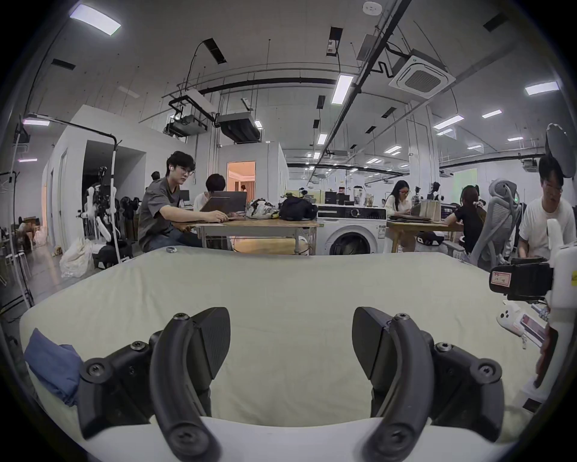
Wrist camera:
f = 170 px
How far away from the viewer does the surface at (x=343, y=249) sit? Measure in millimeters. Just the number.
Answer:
1329
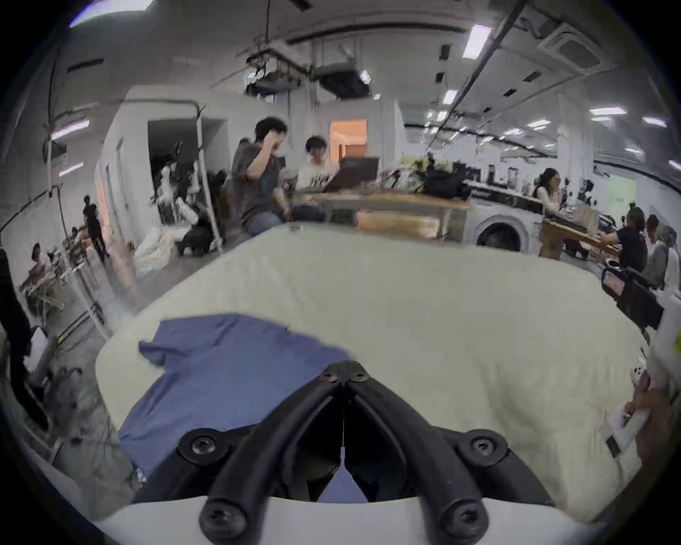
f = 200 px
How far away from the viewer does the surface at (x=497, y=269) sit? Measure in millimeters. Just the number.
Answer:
615
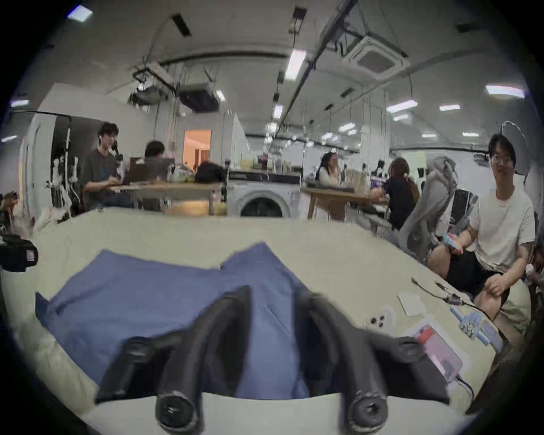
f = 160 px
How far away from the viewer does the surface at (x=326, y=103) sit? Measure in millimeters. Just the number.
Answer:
6496
